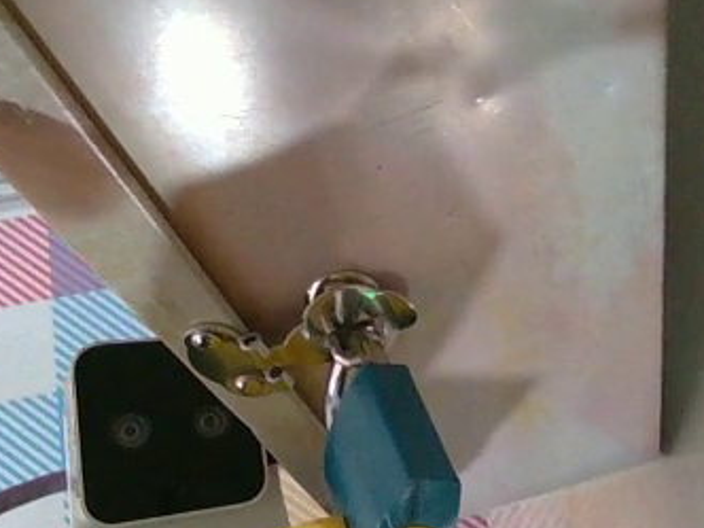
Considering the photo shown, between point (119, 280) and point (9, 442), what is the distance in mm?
688

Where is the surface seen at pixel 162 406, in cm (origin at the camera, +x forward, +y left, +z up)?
(19.7, 4.3, -3.3)

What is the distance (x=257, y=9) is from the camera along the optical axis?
0.10 m

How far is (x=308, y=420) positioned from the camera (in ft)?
0.48

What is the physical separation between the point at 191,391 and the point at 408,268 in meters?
0.09

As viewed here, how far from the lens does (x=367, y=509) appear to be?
0.11 m

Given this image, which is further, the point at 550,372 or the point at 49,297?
the point at 49,297

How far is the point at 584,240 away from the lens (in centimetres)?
13.5

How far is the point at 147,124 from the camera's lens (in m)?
0.10

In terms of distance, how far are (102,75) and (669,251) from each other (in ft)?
0.48

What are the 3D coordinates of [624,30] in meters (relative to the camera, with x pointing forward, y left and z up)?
(0.104, -0.035, 0.030)

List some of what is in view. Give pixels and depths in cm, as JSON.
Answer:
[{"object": "tin", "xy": [403, 26], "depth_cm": 9.9}, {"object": "small teal padlock", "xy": [384, 446], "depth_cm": 10.4}, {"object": "clasp", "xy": [257, 355], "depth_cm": 13.2}]

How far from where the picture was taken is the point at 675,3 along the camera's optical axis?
17.0 centimetres

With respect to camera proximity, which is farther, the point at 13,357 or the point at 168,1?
the point at 13,357

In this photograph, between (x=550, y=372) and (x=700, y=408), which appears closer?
(x=550, y=372)

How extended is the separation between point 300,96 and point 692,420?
14.4 centimetres

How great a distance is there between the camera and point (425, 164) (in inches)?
4.56

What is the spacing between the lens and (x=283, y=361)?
5.28 inches
